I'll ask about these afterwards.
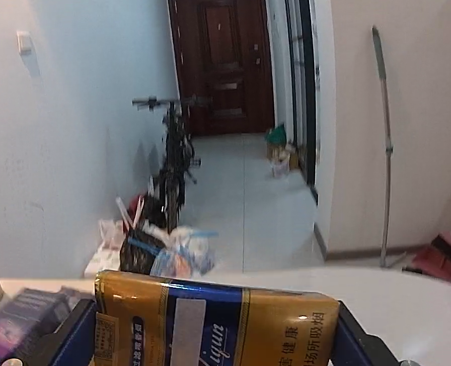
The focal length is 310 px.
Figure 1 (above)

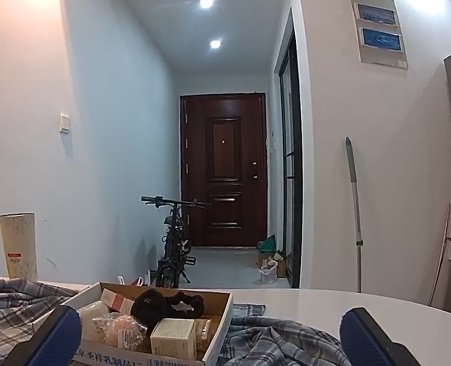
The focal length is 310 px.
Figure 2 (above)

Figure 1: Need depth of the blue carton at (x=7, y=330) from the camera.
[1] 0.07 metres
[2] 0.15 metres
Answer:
[2] 0.15 metres
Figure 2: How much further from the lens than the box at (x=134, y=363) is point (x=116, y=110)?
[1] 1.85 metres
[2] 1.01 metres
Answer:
[1] 1.85 metres
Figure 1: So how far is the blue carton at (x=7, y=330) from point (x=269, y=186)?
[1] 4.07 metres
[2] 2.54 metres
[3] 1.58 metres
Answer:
[2] 2.54 metres
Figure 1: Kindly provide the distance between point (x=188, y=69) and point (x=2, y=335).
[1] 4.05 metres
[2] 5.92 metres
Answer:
[1] 4.05 metres
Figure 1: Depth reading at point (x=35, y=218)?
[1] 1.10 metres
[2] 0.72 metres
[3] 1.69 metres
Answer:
[1] 1.10 metres
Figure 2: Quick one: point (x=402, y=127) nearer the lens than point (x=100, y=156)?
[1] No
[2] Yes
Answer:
[2] Yes
